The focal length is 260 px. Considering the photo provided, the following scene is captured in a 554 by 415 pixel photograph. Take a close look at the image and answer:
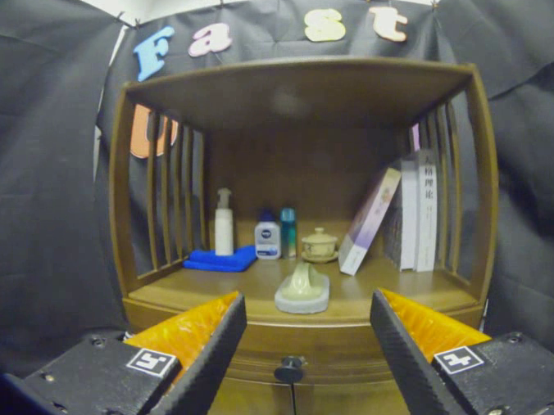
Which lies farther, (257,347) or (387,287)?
(387,287)

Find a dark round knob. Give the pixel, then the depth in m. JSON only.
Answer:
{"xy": [289, 368], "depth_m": 0.281}

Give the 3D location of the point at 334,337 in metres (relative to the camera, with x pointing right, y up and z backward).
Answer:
(0.068, -0.195, -0.295)

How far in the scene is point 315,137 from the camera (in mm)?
627

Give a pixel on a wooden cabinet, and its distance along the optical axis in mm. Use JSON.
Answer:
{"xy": [302, 96], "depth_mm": 422}

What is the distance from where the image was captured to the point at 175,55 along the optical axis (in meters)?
1.066

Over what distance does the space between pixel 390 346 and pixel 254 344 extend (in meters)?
0.278

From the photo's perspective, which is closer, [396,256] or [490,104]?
[396,256]

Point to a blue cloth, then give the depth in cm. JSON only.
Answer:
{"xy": [220, 261], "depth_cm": 54.2}

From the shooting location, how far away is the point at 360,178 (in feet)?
2.014

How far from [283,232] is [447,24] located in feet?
4.484

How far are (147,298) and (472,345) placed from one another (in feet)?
1.399

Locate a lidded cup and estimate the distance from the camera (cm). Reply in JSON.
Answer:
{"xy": [320, 244], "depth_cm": 56.8}

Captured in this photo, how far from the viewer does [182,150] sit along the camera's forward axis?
560 mm

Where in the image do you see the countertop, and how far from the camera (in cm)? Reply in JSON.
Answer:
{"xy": [351, 297], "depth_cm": 37.0}

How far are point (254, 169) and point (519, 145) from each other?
2.816 ft

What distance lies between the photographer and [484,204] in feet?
0.886

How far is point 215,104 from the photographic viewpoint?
0.454 meters

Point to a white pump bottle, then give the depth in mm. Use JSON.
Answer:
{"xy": [224, 224], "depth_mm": 633}

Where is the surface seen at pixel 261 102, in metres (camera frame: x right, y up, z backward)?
(-0.032, 0.219, -0.449)

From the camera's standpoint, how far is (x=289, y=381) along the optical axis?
277mm

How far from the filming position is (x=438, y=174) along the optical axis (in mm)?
417
